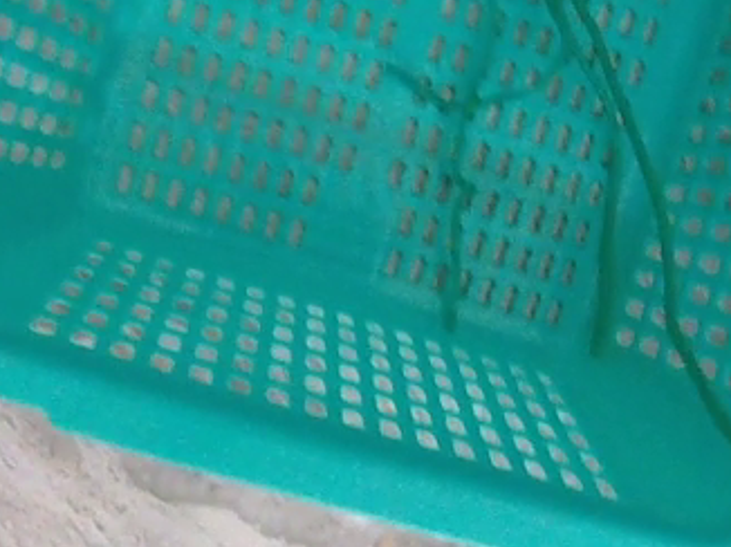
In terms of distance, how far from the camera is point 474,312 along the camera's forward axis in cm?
32.2

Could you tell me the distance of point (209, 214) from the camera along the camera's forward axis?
0.305 metres

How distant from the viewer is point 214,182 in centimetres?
30.5

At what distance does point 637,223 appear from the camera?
0.322 m

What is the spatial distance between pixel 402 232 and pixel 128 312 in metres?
0.111

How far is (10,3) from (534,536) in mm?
194

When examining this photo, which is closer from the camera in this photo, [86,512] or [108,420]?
[108,420]

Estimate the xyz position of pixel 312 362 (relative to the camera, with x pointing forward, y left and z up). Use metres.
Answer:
(0.258, 0.016, -0.026)

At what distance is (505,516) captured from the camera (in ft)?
0.740

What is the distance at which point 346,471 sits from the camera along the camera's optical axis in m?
0.218

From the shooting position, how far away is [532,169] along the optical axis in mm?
320

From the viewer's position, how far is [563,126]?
12.58 inches

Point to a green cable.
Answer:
(642, 162)

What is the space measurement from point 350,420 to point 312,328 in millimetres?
54

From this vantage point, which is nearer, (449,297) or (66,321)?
(66,321)

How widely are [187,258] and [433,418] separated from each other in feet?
0.337

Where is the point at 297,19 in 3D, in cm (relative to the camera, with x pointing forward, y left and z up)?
(30.3, 2.4, 8.8)

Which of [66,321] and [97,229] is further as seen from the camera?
[97,229]
